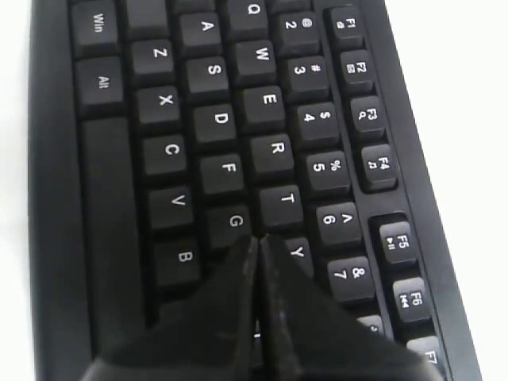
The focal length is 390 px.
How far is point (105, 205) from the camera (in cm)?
13.4
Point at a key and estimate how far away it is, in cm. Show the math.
Pixel: (94, 17)
Edges: (73, 30), (117, 26)
Span in pixels = sqrt((117 - 73)^2 + (30 - 26)^2) = 44 px
True span: about 1.6 cm
Distance = focal length * true span / span in pixels = 390 * 1.6 / 44 = 14.2 cm
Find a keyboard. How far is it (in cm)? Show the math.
Pixel: (196, 125)
Edges: (29, 190), (431, 190)
Span in pixels = 431 - 29 = 402 px
True span: about 14.5 cm
Distance = focal length * true span / span in pixels = 390 * 14.5 / 402 = 14.1 cm
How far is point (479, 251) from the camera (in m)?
0.160
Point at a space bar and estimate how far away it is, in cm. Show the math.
Pixel: (117, 315)
Edges: (87, 237), (137, 234)
Span in pixels = sqrt((137 - 87)^2 + (237 - 234)^2) = 50 px
True span: about 1.7 cm
Distance = focal length * true span / span in pixels = 390 * 1.7 / 50 = 13.3 cm
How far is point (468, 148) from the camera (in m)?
0.169
